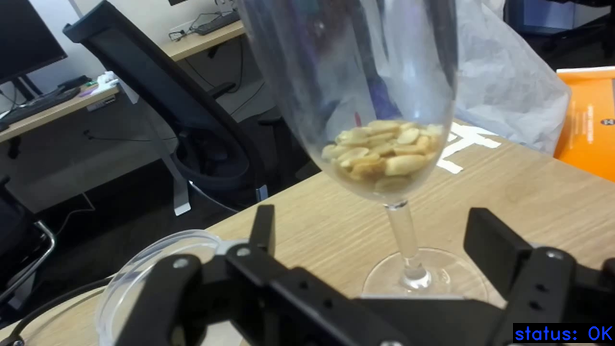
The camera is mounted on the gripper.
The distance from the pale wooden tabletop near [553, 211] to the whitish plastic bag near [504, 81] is 12.3 in.
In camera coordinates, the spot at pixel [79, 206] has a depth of 109.5 in.
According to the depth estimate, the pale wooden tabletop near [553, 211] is 10.2 in from the camera.
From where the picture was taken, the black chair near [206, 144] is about 48.2 in away.
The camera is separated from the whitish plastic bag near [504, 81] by 19.9 in.
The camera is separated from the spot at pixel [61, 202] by 106.6 in.
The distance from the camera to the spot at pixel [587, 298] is 4.5 in.
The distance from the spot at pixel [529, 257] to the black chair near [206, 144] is 46.9 in.
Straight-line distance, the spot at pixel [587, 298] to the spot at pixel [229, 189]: 44.6 in.
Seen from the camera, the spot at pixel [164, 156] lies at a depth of 94.7 in.
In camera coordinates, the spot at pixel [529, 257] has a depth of 4.6 in.
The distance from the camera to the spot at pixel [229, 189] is 46.8 in.
